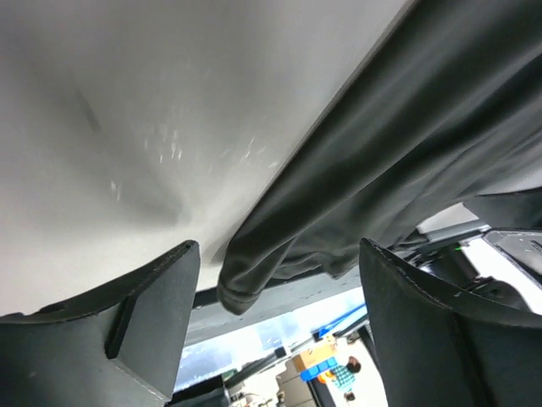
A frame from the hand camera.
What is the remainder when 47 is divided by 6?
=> 5
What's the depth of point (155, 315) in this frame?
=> 9.7 centimeters
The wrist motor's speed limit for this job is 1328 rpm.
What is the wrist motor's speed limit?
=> 1328 rpm
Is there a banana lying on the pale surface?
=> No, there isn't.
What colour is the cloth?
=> The cloth is black or very dark grey.
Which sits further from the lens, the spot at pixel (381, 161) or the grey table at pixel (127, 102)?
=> The spot at pixel (381, 161)
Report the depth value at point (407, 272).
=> 10.1 centimeters
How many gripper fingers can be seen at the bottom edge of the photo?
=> Two gripper fingers can be seen.
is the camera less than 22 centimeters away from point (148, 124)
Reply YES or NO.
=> YES
